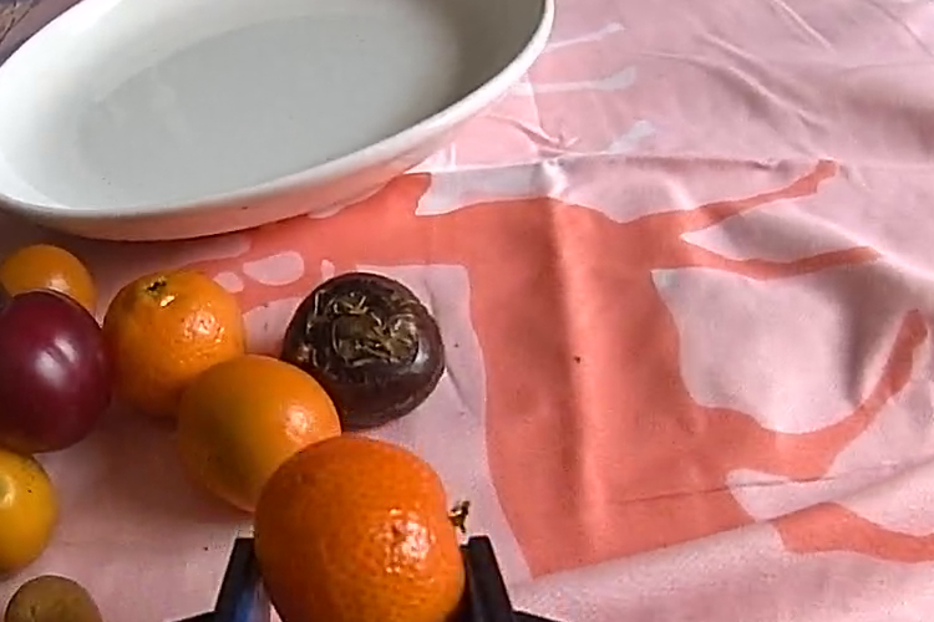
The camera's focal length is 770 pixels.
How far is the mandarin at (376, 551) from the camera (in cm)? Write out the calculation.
Actual size: about 2.9 cm
Opposite edges: (266, 588), (458, 525)
Size in pixels = sqrt((458 - 266)^2 + (588 - 525)^2) = 202 px
Distance = focal length * actual size / size in pixels = 770 * 2.9 / 202 = 11.1 cm
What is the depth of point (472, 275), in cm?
22.4
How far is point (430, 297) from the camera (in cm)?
22.1
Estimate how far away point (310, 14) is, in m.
0.350
